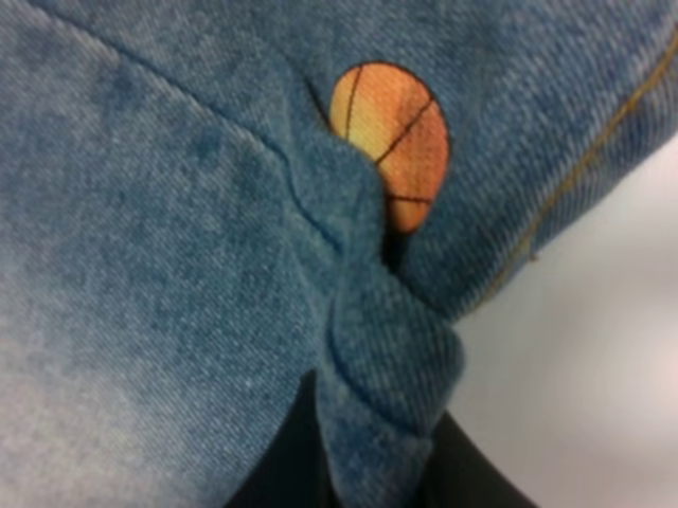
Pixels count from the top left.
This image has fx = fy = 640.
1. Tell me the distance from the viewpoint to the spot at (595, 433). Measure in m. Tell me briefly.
From the lens, the spot at (595, 433) is about 0.209 m away.
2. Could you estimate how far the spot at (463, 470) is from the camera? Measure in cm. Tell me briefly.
The spot at (463, 470) sits 8.4 cm from the camera.
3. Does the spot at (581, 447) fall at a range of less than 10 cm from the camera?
no
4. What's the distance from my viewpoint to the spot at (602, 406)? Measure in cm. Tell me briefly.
From the lens, the spot at (602, 406) is about 20.6 cm away.
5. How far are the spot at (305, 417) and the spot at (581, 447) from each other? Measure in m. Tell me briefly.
The spot at (305, 417) and the spot at (581, 447) sit about 0.144 m from each other.
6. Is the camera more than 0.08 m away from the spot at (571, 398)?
yes
